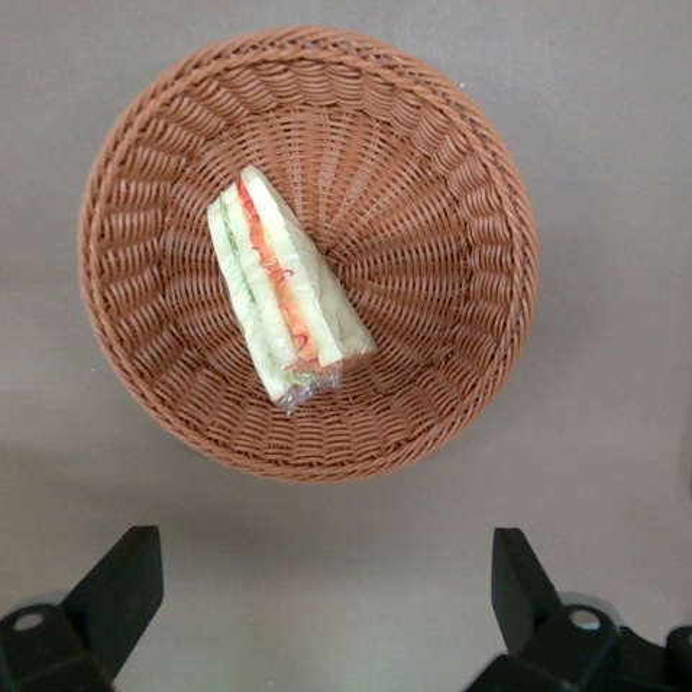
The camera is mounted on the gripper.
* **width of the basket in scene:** 11.3 inches
